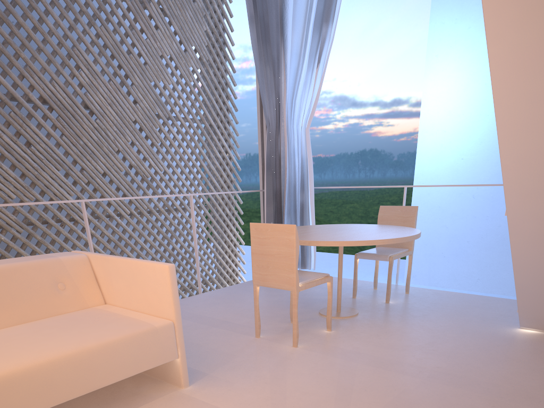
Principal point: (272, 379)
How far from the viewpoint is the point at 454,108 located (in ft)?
23.4

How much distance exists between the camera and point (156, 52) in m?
3.62

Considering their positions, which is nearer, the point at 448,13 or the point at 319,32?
the point at 319,32

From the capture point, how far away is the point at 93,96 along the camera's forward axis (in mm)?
3260

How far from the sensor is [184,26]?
3.80 m

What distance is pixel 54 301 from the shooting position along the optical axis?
1.24 metres

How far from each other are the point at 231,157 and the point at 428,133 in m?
4.60

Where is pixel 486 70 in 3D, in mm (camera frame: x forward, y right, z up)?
(6700, 3294, 4742)

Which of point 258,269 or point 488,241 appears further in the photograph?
point 488,241

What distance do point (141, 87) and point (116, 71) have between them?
0.81ft

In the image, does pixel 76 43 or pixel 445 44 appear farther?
pixel 445 44

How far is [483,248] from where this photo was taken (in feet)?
24.8

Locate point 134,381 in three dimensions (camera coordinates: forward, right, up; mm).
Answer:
(1306, -412, -6)

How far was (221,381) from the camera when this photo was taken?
129 cm

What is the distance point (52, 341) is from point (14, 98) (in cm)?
289

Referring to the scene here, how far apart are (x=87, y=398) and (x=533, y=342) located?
1457 millimetres

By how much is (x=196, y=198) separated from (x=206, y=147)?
510 millimetres

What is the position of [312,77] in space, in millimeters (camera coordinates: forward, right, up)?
(2163, 201, 1494)

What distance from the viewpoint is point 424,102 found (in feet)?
24.2

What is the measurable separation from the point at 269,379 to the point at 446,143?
7.85m

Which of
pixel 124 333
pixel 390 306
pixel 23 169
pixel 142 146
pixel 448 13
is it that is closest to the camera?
pixel 124 333

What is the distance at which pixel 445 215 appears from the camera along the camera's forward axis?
7767 mm

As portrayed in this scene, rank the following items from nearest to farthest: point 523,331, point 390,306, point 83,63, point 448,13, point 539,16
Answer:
point 539,16 → point 523,331 → point 390,306 → point 83,63 → point 448,13
